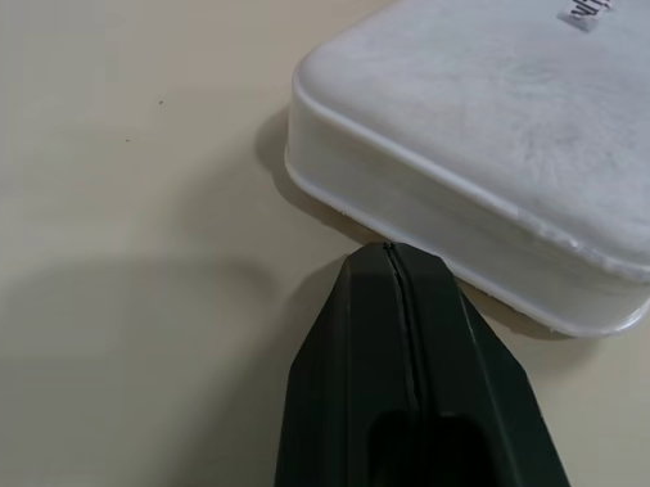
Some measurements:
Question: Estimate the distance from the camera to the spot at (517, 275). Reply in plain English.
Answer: From where the picture was taken, the spot at (517, 275) is about 3.5 in away.

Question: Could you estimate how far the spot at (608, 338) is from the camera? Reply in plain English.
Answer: The z-distance from the camera to the spot at (608, 338) is 3.9 in.

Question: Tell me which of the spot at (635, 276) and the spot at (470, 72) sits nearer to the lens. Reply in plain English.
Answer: Between the spot at (635, 276) and the spot at (470, 72), the one more in the foreground is the spot at (635, 276).

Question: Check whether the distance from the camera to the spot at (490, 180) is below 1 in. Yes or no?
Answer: No

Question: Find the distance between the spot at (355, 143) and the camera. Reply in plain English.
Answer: From where the picture was taken, the spot at (355, 143) is about 3.5 in away.

